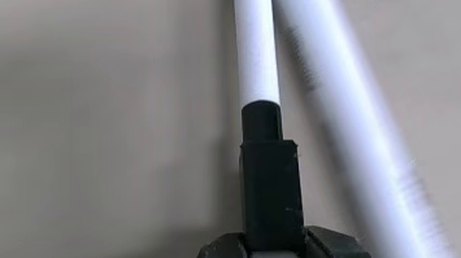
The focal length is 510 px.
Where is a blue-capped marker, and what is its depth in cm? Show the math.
Pixel: (365, 138)
Opposite edges: (353, 216), (421, 186)
Size in pixels = √((421 − 353)² + (216 − 186)²) = 74 px
Real size ≈ 1.6 cm
Distance from the camera = focal length × real size / size in pixels = 510 × 1.6 / 74 = 11.0 cm
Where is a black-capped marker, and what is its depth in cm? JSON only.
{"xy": [253, 8], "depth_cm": 11.5}
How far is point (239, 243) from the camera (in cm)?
9.4
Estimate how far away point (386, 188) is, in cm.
10.7
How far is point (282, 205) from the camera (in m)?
0.097
